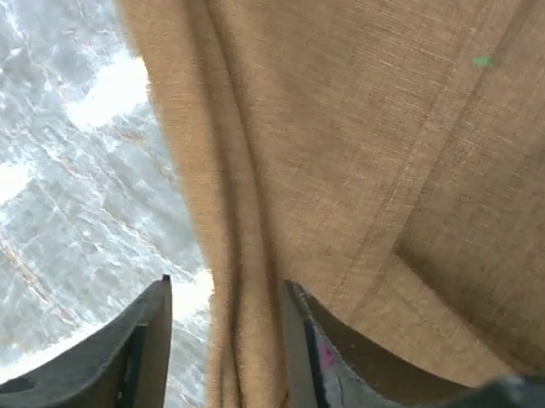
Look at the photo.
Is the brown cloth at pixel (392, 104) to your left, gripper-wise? no
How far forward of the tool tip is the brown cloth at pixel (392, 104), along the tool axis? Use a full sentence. The brown cloth at pixel (392, 104) lies ahead of the gripper tips, along the gripper axis, by 7.0 cm.
